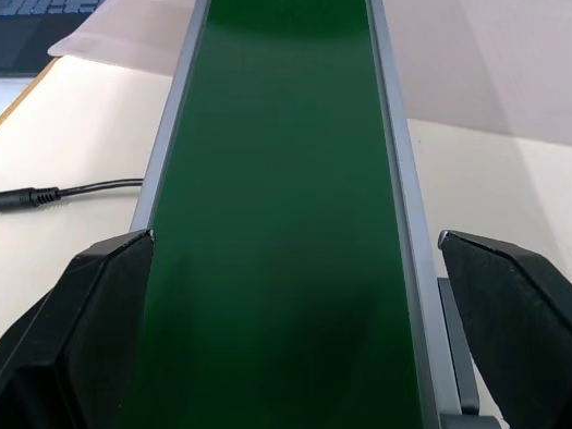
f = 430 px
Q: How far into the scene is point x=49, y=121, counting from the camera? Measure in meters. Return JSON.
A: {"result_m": 0.264}
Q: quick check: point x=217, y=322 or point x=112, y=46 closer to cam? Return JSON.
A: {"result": "point x=217, y=322"}
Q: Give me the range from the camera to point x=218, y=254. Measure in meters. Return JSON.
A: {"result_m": 0.125}
